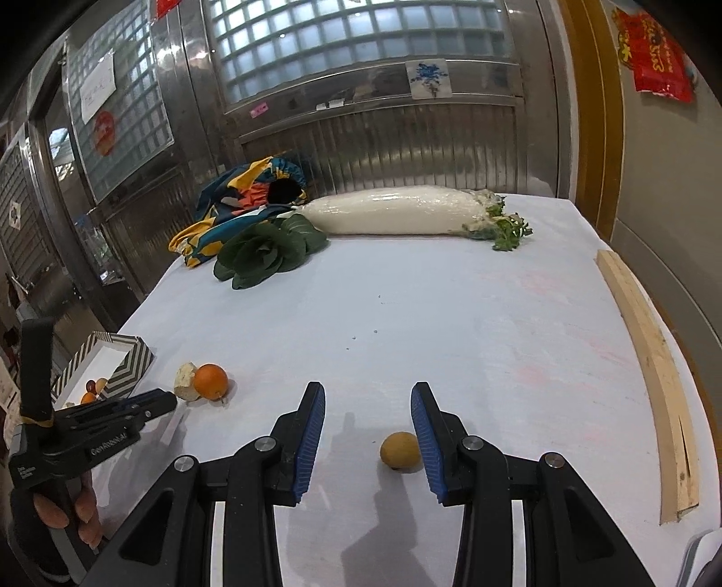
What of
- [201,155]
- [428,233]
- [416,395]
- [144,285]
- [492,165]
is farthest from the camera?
[144,285]

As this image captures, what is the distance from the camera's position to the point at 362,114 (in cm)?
44.2

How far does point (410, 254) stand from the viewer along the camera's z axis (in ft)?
1.11

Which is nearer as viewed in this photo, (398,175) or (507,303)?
(507,303)

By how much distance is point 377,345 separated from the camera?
0.785 ft

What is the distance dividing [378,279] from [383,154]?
35.3 cm

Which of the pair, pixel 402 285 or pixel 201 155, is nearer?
pixel 402 285

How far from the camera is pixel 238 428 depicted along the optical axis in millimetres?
198

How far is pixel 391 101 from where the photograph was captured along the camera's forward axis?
40.9 centimetres

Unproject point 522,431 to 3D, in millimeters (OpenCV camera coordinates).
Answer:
(106, 74, 153)

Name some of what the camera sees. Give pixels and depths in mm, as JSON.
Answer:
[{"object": "small round fruit", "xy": [400, 449], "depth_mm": 148}]

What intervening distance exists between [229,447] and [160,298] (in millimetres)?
389

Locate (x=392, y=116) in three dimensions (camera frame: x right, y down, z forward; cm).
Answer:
(5.7, -40.0, 43.5)

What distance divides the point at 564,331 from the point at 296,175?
53.4 cm

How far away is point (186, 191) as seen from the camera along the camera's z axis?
0.61m

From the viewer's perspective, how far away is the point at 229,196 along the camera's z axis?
0.53m

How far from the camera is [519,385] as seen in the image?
179 millimetres

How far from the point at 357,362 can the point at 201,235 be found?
43.1 centimetres
